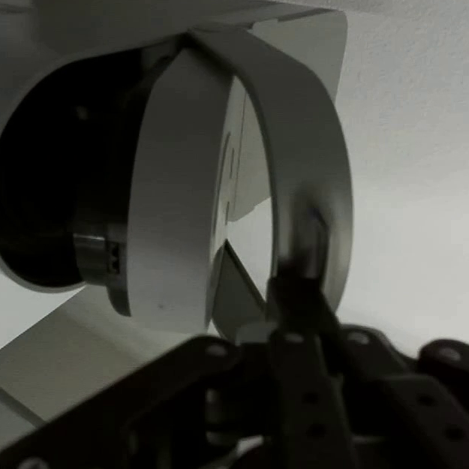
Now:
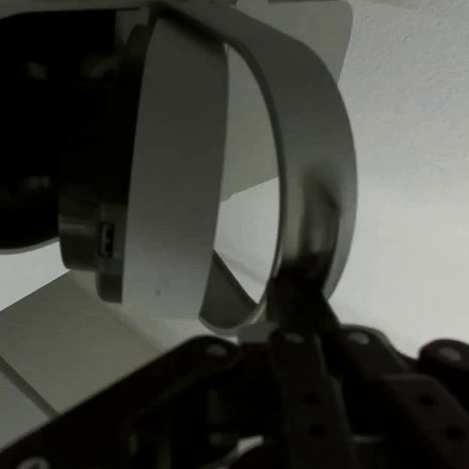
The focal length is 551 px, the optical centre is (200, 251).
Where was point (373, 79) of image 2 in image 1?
[355, 87]
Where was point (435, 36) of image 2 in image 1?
[412, 42]
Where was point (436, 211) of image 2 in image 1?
[426, 206]
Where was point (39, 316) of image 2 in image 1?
[31, 348]
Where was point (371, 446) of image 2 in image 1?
on the gripper
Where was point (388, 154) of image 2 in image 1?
[375, 156]
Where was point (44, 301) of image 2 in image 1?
[35, 332]
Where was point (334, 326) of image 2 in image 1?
on the gripper
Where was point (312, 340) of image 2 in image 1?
on the gripper
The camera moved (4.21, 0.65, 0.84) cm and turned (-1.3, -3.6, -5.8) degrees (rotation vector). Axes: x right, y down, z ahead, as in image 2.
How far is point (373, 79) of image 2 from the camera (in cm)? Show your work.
Match in image 1: (355, 87)
Lens distortion: small
Corrected for the turn = (355, 87) rotated by (1.3, 3.6, 5.8) degrees = (411, 88)
Disparity in x = 411 - 373 = 38 px
Pixels from centre = 411 - 200 = 211 px
Depth = (focal length × move right - pixels from centre × move ahead) / disparity = (551 × 4.21 - 211 × 0.84) / 38 = (2319.71 - 177.24) / 38 = 2142.47 / 38 = 56.4 cm
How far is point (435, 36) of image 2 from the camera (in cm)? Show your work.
Match in image 1: (412, 42)
Lens distortion: small
Corrected for the turn = (412, 42) rotated by (1.3, 3.6, 5.8) degrees = (476, 47)
Disparity in x = 476 - 435 = 41 px
Pixels from centre = 476 - 200 = 276 px
Depth = (focal length × move right - pixels from centre × move ahead) / disparity = (551 × 4.21 - 276 × 0.84) / 41 = (2319.71 - 231.84) / 41 = 2087.87 / 41 = 50.9 cm
